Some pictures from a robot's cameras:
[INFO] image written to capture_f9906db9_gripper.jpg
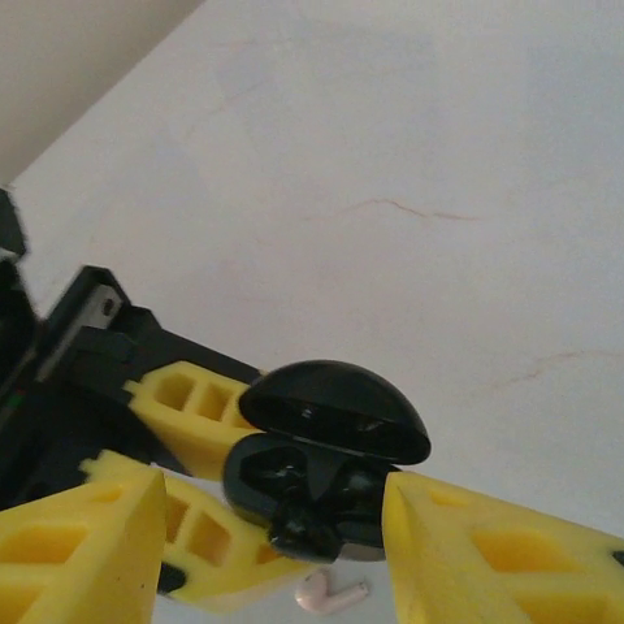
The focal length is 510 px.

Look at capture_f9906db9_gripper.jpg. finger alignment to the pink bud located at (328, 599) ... right 3 cm and down 15 cm
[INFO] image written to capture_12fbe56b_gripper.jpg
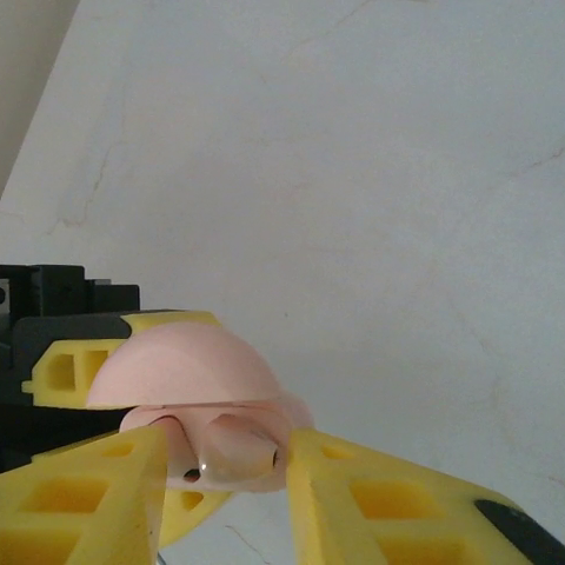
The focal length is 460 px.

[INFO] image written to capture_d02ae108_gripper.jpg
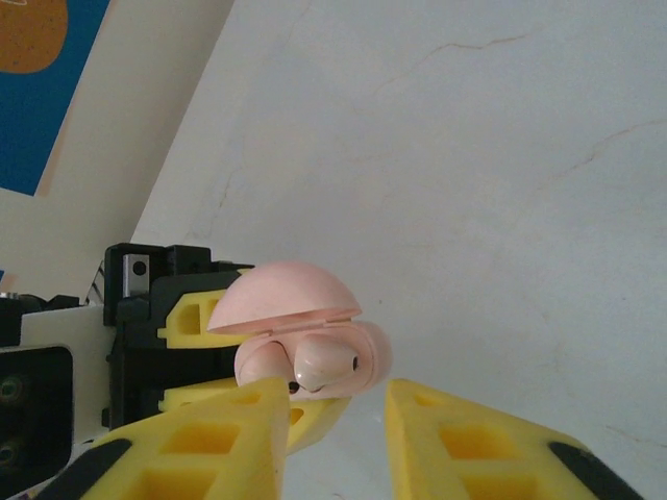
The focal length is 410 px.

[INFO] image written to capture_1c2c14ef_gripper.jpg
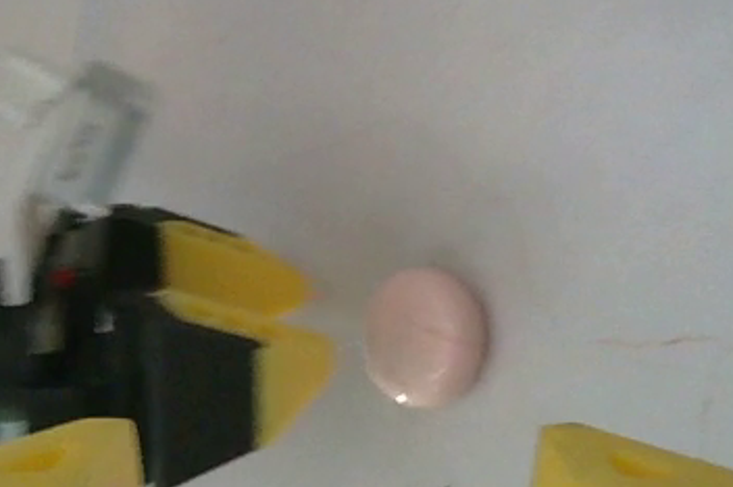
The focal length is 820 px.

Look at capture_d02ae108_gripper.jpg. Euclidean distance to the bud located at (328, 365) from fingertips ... 1 cm
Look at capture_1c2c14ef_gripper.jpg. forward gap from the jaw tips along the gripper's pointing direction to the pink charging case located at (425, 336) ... 17 cm
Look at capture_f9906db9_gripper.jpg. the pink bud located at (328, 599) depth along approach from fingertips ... 8 cm
